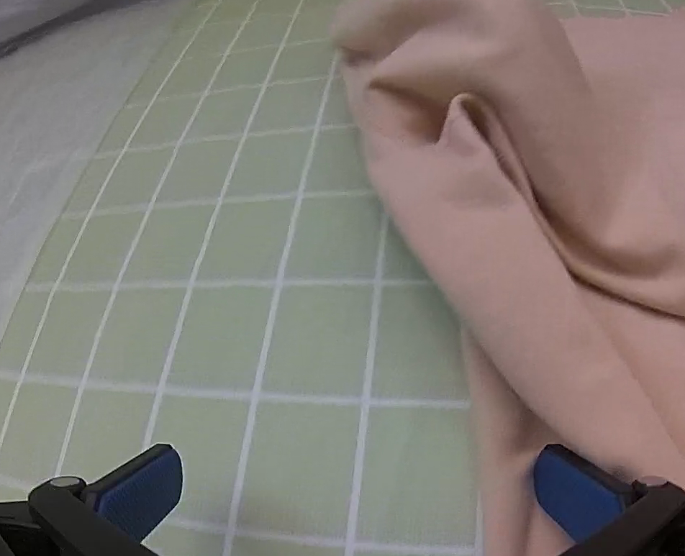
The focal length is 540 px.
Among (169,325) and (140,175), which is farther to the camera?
(140,175)

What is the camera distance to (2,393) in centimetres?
19.8

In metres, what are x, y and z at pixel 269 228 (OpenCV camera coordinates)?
(-0.030, -0.021, 0.222)

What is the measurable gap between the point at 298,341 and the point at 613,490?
119mm

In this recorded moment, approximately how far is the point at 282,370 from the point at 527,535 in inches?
3.79

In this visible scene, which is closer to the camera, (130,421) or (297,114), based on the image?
(130,421)

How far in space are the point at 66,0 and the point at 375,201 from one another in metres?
0.416

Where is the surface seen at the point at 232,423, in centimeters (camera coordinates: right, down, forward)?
(-3.7, 4.8, 17.3)

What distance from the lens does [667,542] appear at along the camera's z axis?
0.244ft

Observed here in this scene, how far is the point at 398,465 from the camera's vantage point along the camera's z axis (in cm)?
15.4

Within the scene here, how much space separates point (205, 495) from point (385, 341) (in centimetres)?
7.9

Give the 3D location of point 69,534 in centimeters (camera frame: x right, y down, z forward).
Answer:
(-4.4, 4.0, 7.1)

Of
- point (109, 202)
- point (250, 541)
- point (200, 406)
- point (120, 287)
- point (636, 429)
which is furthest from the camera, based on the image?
point (109, 202)

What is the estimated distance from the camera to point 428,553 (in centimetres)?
13.7

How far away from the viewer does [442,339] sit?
17.7 centimetres

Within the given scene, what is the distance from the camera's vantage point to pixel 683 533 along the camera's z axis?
75mm

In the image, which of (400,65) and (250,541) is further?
(400,65)

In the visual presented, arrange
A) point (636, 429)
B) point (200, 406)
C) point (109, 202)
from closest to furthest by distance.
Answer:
point (636, 429), point (200, 406), point (109, 202)

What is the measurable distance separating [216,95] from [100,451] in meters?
0.208

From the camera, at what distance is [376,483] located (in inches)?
5.99

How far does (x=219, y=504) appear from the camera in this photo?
15.6cm

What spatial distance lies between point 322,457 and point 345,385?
1.00 inches

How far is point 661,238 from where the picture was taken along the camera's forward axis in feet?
0.546
